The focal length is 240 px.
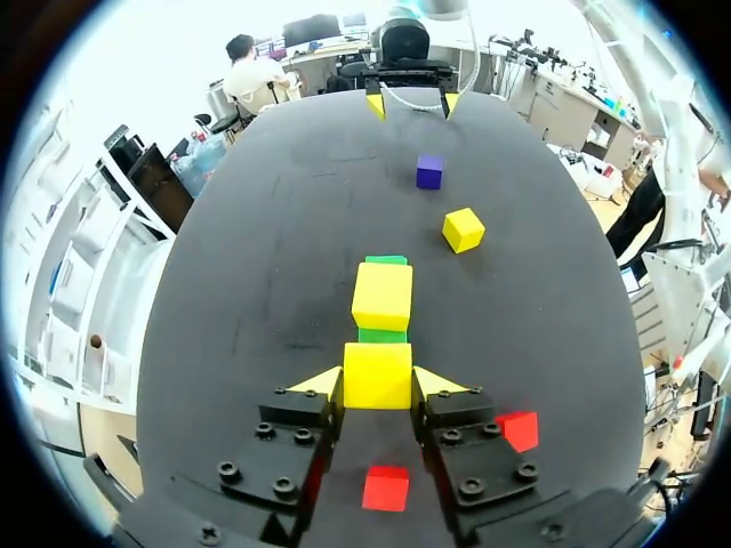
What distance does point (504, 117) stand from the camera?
400mm

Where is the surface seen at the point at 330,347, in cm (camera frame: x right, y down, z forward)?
(-4.1, 6.0, 20.4)

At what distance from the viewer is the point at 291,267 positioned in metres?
0.246

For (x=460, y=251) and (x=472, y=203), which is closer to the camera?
(x=460, y=251)

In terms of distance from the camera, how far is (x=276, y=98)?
1356 millimetres

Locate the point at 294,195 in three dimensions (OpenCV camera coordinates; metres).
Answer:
(-0.112, -0.114, 0.300)

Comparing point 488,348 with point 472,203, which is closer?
point 488,348

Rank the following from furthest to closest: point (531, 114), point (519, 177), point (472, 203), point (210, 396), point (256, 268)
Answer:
1. point (531, 114)
2. point (519, 177)
3. point (472, 203)
4. point (256, 268)
5. point (210, 396)

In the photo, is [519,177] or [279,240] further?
[519,177]

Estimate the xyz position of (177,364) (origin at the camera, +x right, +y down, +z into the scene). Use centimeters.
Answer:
(-23.3, 10.0, 19.6)

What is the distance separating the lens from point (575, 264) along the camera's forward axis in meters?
0.225

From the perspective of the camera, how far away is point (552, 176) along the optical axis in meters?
0.300

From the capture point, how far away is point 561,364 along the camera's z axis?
6.91 inches

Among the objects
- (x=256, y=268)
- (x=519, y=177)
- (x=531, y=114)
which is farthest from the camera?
(x=531, y=114)

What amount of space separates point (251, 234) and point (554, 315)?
1.198 ft

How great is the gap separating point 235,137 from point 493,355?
247.5 cm

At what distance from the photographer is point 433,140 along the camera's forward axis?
0.343m

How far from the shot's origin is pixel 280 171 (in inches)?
13.07

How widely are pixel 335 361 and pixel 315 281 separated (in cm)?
8.3

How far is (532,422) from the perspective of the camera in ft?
0.435

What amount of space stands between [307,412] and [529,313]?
22.2 centimetres

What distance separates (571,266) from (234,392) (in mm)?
398

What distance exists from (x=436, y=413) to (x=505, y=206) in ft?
0.938
